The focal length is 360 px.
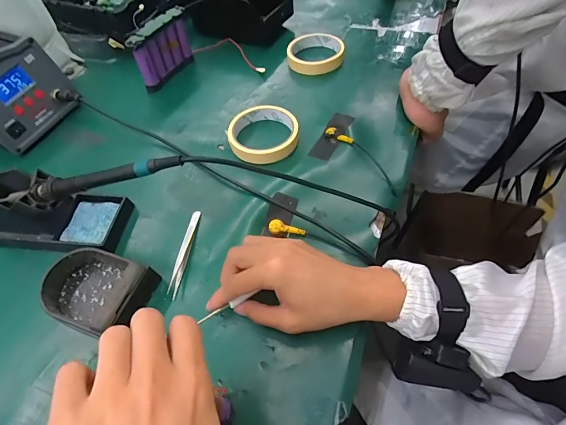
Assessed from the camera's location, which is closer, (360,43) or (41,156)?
(41,156)

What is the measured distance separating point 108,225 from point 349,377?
376 millimetres

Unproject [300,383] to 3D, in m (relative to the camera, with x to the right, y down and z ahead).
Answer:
(0.015, 0.148, 0.312)

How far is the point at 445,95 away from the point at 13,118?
1.829 ft

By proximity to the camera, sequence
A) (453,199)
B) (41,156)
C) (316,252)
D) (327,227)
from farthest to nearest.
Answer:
(453,199) → (41,156) → (327,227) → (316,252)

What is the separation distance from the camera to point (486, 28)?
35.1 centimetres

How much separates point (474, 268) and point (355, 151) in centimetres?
19.2

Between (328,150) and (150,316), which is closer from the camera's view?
(150,316)

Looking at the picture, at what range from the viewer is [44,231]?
399 mm

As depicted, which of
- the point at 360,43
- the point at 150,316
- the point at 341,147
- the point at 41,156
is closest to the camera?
the point at 150,316

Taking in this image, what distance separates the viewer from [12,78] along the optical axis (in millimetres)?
479

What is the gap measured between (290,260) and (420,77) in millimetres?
289

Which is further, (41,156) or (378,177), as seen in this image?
(41,156)

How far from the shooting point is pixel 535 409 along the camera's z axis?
0.398 meters

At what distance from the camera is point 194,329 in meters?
0.214

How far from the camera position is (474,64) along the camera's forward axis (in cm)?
38.9

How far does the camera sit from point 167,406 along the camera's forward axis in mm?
170

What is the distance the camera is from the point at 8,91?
0.478 meters

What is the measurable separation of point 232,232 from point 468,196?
31.07 inches

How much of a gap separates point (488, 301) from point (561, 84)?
0.393 m

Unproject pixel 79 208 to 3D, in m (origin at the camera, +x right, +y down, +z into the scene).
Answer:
(-0.242, -0.005, 0.428)

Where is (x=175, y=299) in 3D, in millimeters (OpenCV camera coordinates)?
(-108, 88, 363)

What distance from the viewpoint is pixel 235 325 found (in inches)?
13.60
